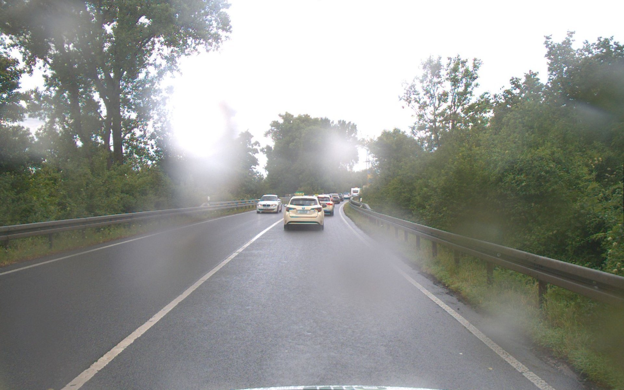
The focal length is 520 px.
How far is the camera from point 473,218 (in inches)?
515

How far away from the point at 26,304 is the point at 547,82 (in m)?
16.9

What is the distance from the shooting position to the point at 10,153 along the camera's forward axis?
17515 mm

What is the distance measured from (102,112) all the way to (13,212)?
33.3m

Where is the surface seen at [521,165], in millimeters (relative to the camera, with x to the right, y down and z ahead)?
(4219, -509, 10832)

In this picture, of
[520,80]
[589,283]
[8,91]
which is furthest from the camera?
[520,80]

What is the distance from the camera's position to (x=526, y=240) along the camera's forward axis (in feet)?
32.1

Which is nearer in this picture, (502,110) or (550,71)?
(550,71)

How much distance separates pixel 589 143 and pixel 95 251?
42.0 feet

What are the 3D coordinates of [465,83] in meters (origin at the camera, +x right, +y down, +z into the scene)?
(9.52, -6.65, 33.65)

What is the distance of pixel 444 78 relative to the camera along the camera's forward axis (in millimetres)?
34151

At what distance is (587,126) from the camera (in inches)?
532

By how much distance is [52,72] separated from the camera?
47879mm

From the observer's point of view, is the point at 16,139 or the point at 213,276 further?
the point at 16,139

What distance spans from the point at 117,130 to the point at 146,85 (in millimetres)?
5867

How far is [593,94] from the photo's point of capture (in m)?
14.2

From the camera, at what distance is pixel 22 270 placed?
1027 cm

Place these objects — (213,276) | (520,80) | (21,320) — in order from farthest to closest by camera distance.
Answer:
(520,80) → (213,276) → (21,320)

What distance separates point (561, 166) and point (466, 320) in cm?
492

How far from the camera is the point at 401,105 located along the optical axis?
3826cm

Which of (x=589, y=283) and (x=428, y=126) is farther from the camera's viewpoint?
(x=428, y=126)

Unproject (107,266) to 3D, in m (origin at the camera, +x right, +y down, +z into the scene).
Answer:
(-4.33, 1.48, 10.85)

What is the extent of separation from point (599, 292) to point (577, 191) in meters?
5.29
